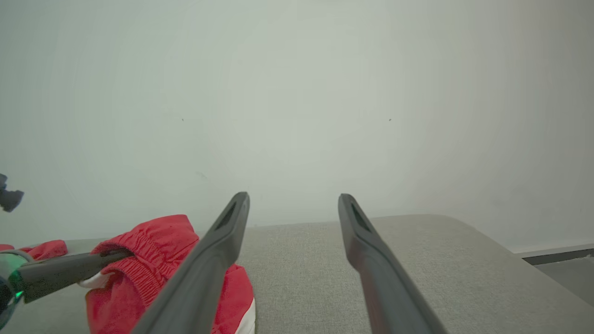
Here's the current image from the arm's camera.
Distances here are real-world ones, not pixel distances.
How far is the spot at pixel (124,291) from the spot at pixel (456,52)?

approx. 30.0 inches

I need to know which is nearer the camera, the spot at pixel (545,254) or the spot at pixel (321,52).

the spot at pixel (321,52)

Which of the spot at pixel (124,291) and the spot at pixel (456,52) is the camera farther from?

the spot at pixel (456,52)

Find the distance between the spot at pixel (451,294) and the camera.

approx. 10.6 inches

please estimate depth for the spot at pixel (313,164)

approx. 24.7 inches

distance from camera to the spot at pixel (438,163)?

approx. 24.7 inches

